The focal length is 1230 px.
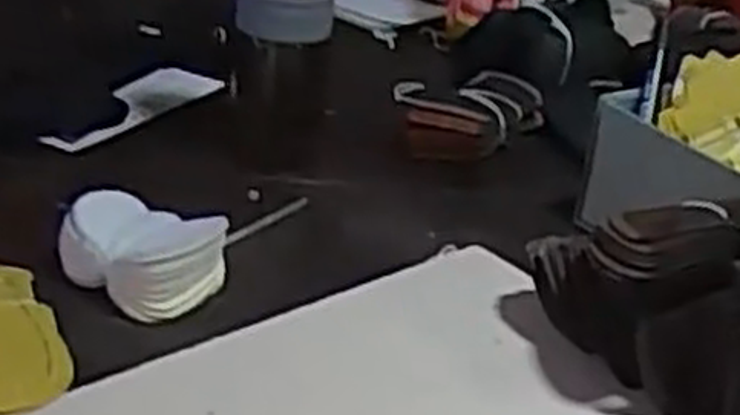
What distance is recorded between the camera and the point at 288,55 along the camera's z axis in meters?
1.239

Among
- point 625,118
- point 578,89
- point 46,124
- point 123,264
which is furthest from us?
point 578,89

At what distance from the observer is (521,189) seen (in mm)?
1057

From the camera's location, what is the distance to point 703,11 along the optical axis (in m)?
1.338

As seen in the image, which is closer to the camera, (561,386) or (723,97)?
(561,386)

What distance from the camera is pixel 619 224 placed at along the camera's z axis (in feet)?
2.538

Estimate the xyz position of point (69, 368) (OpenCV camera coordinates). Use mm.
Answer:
(-182, 97, 745)

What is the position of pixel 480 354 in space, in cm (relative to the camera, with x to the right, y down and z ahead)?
(7.3, 9.7, 80.5)

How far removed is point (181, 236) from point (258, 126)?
329 millimetres

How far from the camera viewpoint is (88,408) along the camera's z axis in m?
0.731

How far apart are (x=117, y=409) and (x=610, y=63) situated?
725mm

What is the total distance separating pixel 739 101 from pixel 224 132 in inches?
18.15

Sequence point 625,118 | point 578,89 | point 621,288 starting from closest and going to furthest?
point 621,288, point 625,118, point 578,89

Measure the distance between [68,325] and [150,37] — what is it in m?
0.558

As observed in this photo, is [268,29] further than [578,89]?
No

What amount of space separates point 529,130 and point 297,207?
0.892 feet

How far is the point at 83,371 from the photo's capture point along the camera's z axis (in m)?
0.755

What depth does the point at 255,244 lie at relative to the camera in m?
0.942

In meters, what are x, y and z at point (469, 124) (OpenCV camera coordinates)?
(0.090, -0.074, 1.103)

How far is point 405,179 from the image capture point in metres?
1.084

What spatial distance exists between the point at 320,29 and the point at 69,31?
0.444 meters

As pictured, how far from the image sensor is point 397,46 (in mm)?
1406

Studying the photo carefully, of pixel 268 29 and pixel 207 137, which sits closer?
pixel 268 29
